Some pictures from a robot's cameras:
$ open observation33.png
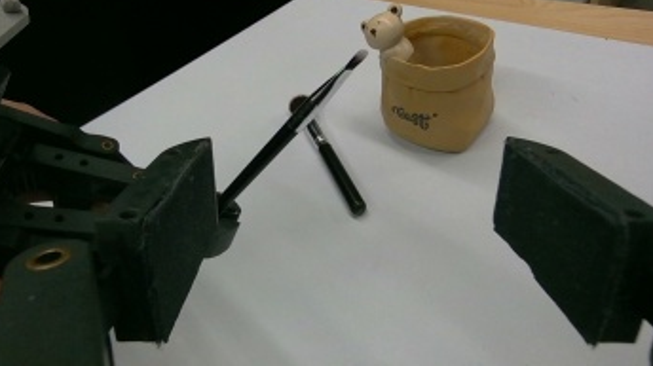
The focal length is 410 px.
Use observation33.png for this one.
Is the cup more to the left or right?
Right
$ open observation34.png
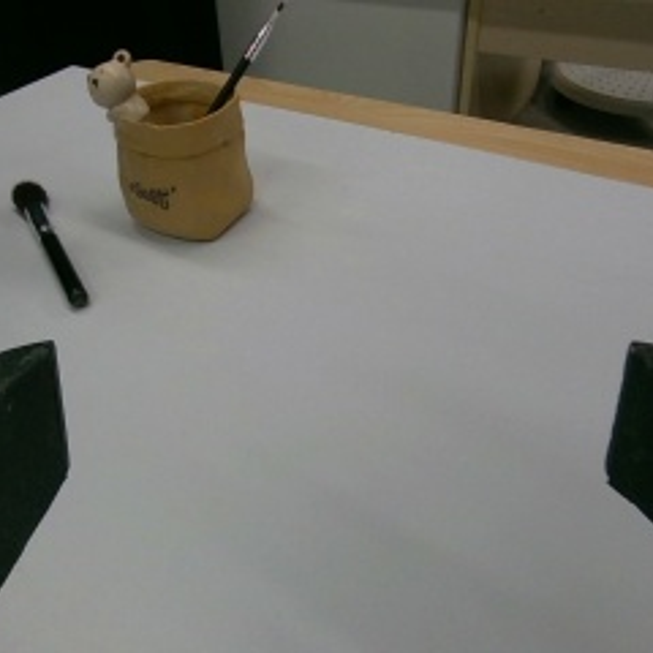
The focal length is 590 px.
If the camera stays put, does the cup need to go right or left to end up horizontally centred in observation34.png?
Right
